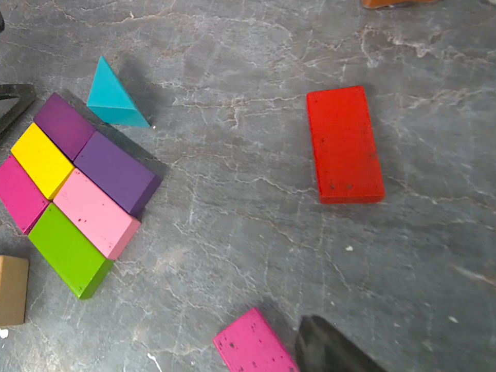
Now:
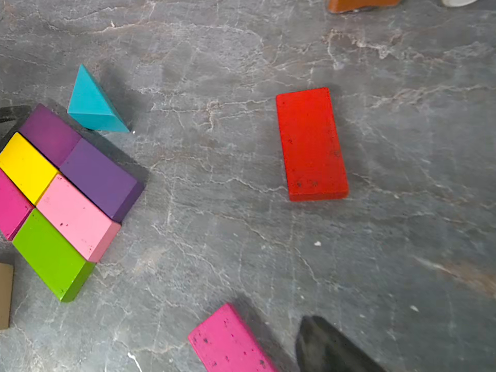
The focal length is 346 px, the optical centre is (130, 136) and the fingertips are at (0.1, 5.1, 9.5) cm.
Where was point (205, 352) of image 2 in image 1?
[232, 357]
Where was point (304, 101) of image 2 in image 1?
[337, 100]
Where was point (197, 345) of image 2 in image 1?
[223, 349]
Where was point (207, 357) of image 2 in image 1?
[233, 362]
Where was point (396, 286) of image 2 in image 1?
[433, 296]
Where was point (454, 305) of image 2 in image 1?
out of view
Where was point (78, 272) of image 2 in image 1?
[97, 269]
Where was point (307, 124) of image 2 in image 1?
[341, 124]
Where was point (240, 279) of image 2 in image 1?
[266, 282]
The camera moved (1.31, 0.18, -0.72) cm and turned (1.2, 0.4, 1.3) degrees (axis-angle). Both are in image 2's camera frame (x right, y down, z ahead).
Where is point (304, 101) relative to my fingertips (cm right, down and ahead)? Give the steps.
Same point in image 1: (337, 100)
Lens distortion: small
With the camera's turn undone = (337, 100) rotated by (-1.2, -0.4, -1.3) degrees = (333, 103)
Disparity in x = 333 − 304 = 29 px
Pixels from centre = 333 − 130 = 203 px
Depth = (focal length × move right − pixels from centre × move ahead) / disparity = (346 × 1.31 − 203 × (-0.72)) / 29 = (453.26 − (-146.16)) / 29 = 599.42 / 29 = 20.7 cm
Right of the camera = (x − centre x) × depth / focal length = (304 − 130) × 20.7 / 346 = 10.4 cm
Down from the camera = (y − centre y) × depth / focal length = (101 − 136) × 20.7 / 346 = -2.1 cm
From the fingertips = (right, down, depth) − fingertips = (10.4, -2.1, 20.7) − (0.1, 5.1, 9.5) = (10.3, -7.2, 11.2) cm
If I closed now, would that point be between the fingertips? no
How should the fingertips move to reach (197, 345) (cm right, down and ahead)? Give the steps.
Same point in image 1: (223, 349)
Lens distortion: small
With the camera's turn undone = (223, 349) rotated by (-1.2, -0.4, -1.3) degrees = (227, 357)
Disparity in x = 227 − 197 = 30 px
Pixels from centre = 227 − 130 = 97 px
Depth = (focal length × move right − pixels from centre × move ahead) / disparity = (346 × 1.31 − 97 × (-0.72)) / 30 = (453.26 − (-69.84)) / 30 = 523.1 / 30 = 17.4 cm
Right of the camera ≈ 3.4 cm
Down from the camera ≈ 9.8 cm
From the fingertips = (right, down, depth) − fingertips = (3.4, 9.8, 17.4) − (0.1, 5.1, 9.5) = (3.3, 4.7, 7.9) cm
If I closed now, would that point be between the fingertips? no
